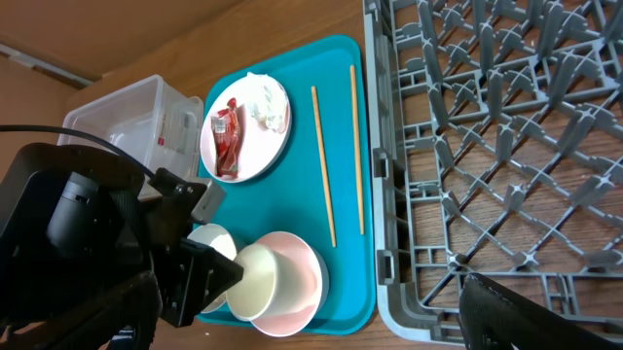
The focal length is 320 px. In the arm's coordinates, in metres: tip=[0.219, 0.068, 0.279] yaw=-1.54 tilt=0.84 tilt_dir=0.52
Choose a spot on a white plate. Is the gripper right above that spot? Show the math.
White plate: pixel (263, 145)
Spot straight below the gripper: (434, 273)
Gap right in the picture ~ -0.237 m
Gap up in the picture ~ 0.192 m
Picture right, in the arm's axes = (cos(yaw), sin(yaw)) = (cos(-1.54), sin(-1.54)) = (0.031, -1.000)
Picture up, in the arm's axes = (-sin(yaw), cos(yaw)) = (1.000, 0.031)
Move = gap right * picture right + gap up * picture up = -0.237 * (0.031, -1.000) + 0.192 * (1.000, 0.031) = (0.185, 0.243) m
New position = tip + move = (0.219, 0.068) + (0.185, 0.243) = (0.404, 0.311) m
Length of the move = sqrt(0.185**2 + 0.243**2) = 0.305 m
Lined up (within 0.02 m)? 0.305 >= 0.02, so no
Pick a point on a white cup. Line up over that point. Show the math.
White cup: pixel (265, 296)
Spot straight below the gripper: (434, 273)
Gap right in the picture ~ -0.159 m
Gap up in the picture ~ -0.022 m
Picture right, in the arm's axes = (cos(yaw), sin(yaw)) = (cos(-1.54), sin(-1.54)) = (0.031, -1.000)
Picture up, in the arm's axes = (-sin(yaw), cos(yaw)) = (1.000, 0.031)
Move = gap right * picture right + gap up * picture up = -0.159 * (0.031, -1.000) + (-0.022) * (1.000, 0.031) = (-0.027, 0.158) m
New position = tip + move = (0.219, 0.068) + (-0.027, 0.158) = (0.192, 0.226) m
Length of the move = sqrt((-0.027)**2 + 0.158**2) = 0.160 m
Lined up to begin with (within 0.02 m)? 0.160 >= 0.02, so no
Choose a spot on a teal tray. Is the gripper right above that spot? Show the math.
Teal tray: pixel (277, 200)
Spot straight below the gripper: (434, 273)
Gap right in the picture ~ -0.209 m
Gap up in the picture ~ 0.101 m
Picture right, in the arm's axes = (cos(yaw), sin(yaw)) = (cos(-1.54), sin(-1.54)) = (0.031, -1.000)
Picture up, in the arm's axes = (-sin(yaw), cos(yaw)) = (1.000, 0.031)
Move = gap right * picture right + gap up * picture up = -0.209 * (0.031, -1.000) + 0.101 * (1.000, 0.031) = (0.095, 0.212) m
New position = tip + move = (0.219, 0.068) + (0.095, 0.212) = (0.314, 0.280) m
Length of the move = sqrt(0.095**2 + 0.212**2) = 0.232 m
Lined up (within 0.02 m)? 0.232 >= 0.02, so no
